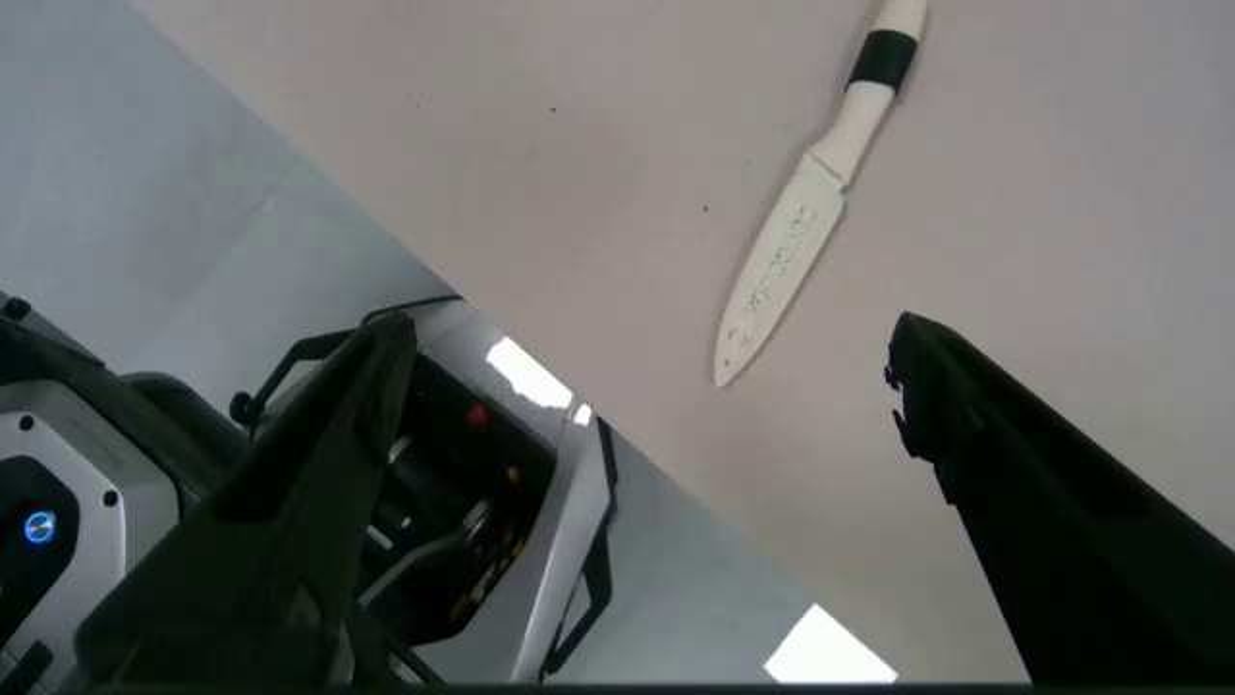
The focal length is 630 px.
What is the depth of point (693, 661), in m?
0.985
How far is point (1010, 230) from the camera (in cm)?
26.6
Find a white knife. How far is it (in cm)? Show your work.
Pixel: (807, 209)
Edge pixels: (793, 178), (843, 204)
Size in pixels = √((843 − 793)² + (204 − 178)²) = 56 px
Physical size ≈ 2.4 cm
Distance from the camera = focal length × physical size ÷ size in pixels = 630 × 2.4 ÷ 56 = 27.0 cm
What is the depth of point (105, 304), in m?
1.297
